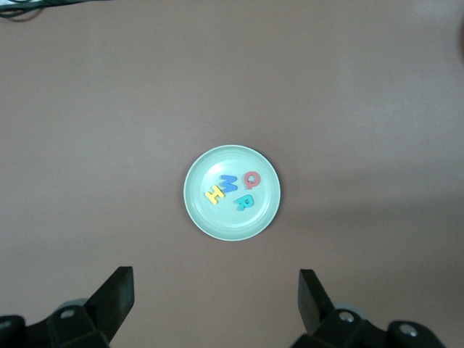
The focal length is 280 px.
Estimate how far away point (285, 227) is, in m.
0.606
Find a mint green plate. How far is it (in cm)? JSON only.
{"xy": [245, 206], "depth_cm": 59.8}
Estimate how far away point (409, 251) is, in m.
0.600
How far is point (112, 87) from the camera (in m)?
0.602
